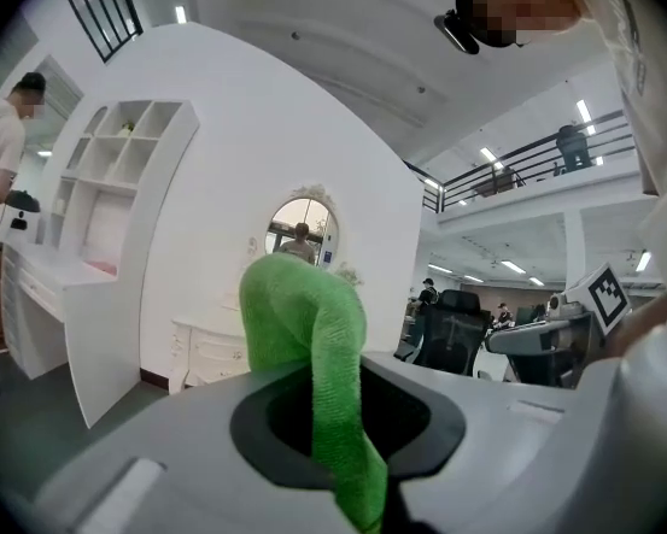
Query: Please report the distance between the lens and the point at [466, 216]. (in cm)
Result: ~304.0 cm.
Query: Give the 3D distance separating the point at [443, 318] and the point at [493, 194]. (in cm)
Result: ~303.7 cm.
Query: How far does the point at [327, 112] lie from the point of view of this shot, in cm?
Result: ~125.7 cm.
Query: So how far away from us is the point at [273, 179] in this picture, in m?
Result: ~1.124 m.
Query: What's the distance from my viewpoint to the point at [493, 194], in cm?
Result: ~261.7 cm.
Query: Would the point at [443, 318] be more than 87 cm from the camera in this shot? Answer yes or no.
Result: Yes.
